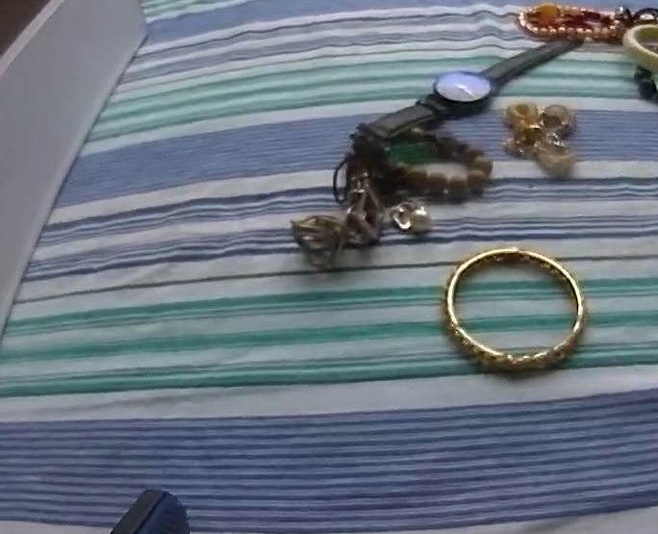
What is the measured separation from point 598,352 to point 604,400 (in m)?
0.024

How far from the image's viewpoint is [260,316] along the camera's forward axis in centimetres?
28.3

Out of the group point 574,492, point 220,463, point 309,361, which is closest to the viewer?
point 574,492

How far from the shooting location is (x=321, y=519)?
0.707 feet

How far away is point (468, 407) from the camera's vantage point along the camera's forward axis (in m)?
0.236

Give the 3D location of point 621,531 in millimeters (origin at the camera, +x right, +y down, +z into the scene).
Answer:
(110, 101, 189)

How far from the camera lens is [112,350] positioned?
0.935ft

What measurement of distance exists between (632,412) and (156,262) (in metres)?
0.251

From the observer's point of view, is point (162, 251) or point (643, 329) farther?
point (162, 251)

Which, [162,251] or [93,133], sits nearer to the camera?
[162,251]

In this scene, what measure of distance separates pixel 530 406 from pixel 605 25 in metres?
0.340

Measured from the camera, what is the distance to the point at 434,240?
29.7 centimetres

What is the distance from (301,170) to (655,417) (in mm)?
233

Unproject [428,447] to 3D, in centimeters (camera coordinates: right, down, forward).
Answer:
(3.9, 7.3, 22.7)

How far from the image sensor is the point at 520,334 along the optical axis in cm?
25.3

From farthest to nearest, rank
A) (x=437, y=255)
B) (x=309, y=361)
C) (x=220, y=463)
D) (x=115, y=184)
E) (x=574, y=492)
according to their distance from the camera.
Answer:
(x=115, y=184) → (x=437, y=255) → (x=309, y=361) → (x=220, y=463) → (x=574, y=492)

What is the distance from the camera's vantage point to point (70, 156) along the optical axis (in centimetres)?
39.0

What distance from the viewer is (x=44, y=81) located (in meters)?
0.352

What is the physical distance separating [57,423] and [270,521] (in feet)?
0.402

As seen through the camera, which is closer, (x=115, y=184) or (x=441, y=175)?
(x=441, y=175)

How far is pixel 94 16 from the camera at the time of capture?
1.346ft

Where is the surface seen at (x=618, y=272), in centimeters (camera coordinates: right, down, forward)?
(14.1, 0.1, 26.6)

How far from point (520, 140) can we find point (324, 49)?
181 millimetres
